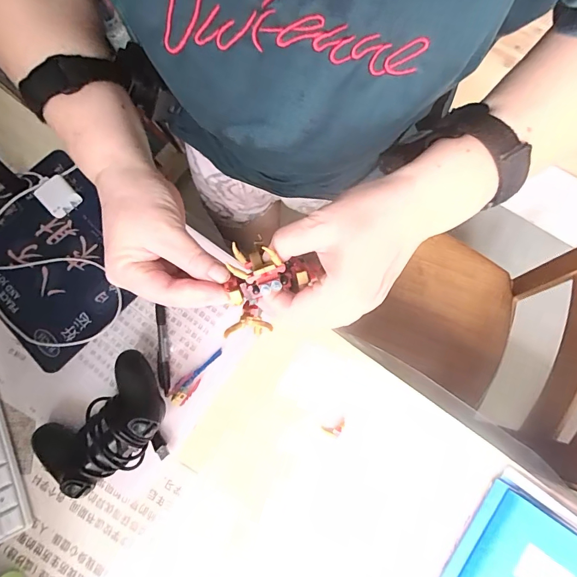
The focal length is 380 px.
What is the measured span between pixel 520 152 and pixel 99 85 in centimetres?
29.7

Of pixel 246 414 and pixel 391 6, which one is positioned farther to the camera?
pixel 246 414

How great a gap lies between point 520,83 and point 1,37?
0.360m

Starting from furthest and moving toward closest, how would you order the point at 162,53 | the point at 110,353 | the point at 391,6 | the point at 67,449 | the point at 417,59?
the point at 110,353 > the point at 67,449 > the point at 162,53 > the point at 417,59 > the point at 391,6

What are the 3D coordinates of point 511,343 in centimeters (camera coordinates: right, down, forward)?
(46.0, 11.3, 78.5)

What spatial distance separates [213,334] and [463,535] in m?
0.351

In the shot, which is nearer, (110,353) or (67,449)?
(67,449)

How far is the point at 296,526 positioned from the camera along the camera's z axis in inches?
16.22

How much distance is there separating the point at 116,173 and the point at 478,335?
0.731 m

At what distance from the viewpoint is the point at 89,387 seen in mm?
459

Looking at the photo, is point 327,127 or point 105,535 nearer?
point 327,127

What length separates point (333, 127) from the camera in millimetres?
286

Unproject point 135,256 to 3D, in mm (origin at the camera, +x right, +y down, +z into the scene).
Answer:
(-111, -23, 275)

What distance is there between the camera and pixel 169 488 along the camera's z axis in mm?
429

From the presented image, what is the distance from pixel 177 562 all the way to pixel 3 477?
212mm

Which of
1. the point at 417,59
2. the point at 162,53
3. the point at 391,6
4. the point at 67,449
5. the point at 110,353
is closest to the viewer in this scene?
the point at 391,6

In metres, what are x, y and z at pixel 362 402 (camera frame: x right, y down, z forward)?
(0.086, 0.132, 0.440)

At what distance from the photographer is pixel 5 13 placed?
0.893ft

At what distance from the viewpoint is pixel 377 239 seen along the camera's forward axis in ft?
0.784

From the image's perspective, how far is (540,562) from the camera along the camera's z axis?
0.375 metres

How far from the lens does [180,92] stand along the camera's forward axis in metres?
0.300

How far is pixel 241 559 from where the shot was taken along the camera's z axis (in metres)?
0.404

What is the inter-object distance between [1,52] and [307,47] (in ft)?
0.745
